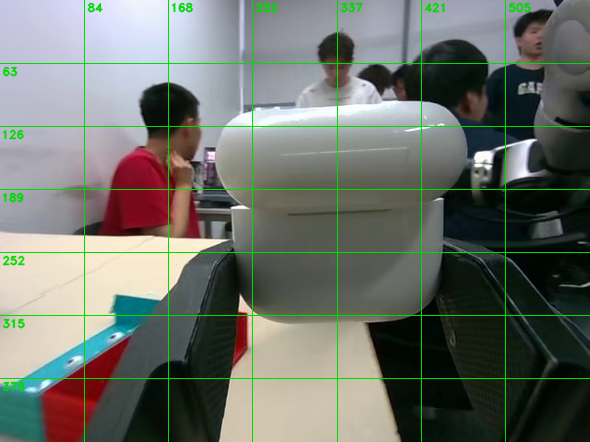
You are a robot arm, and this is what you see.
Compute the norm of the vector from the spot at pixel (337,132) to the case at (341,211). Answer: About 0.7 in
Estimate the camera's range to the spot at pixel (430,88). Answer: About 35.2 in
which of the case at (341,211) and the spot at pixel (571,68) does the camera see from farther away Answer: The spot at pixel (571,68)
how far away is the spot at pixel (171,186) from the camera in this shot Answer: About 44.8 in
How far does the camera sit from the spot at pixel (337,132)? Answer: About 2.9 in
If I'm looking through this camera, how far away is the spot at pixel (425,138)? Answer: About 2.8 in
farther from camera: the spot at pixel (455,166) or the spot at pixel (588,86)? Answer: The spot at pixel (588,86)
